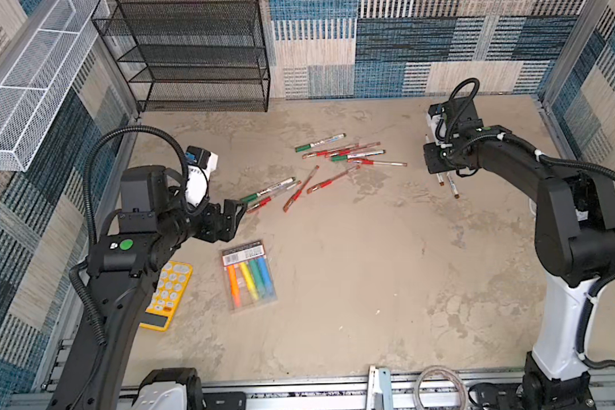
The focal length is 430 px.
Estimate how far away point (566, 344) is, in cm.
61.2
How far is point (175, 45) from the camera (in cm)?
110.6
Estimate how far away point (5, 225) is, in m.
0.771
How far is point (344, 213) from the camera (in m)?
0.999
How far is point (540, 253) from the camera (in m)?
0.590
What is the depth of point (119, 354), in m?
0.463
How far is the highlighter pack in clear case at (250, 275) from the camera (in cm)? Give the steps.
Actual span ≈ 9.8 cm
Edges: (226, 279), (274, 271)
Span in pixels = √((274 − 226)² + (279 − 271)²) = 49 px
Depth = focal length × actual span / span in pixels = 430 × 9.8 / 49 = 86.0 cm
